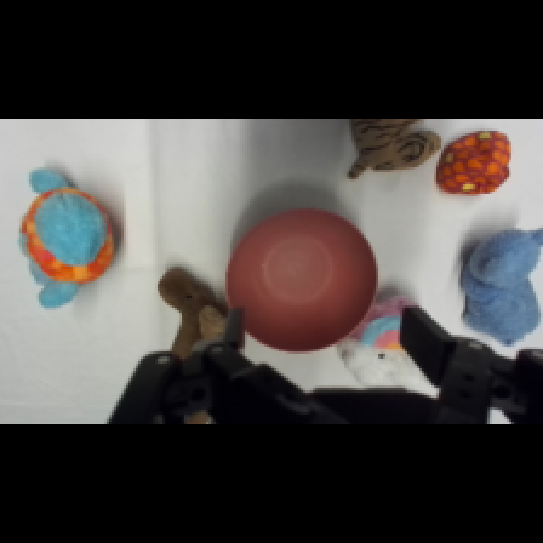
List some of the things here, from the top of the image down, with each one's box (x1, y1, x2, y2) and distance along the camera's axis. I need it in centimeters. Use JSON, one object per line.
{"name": "brown plush toy", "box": [349, 119, 441, 179], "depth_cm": 30.2}
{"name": "red orange plush toy", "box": [436, 131, 511, 194], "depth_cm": 31.0}
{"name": "blue orange turtle plush", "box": [19, 170, 114, 308], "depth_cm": 32.1}
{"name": "red bowl", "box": [228, 211, 378, 351], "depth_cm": 39.2}
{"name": "blue plush toy", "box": [461, 230, 543, 347], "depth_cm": 36.4}
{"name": "brown plush toy", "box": [158, 269, 225, 424], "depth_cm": 35.8}

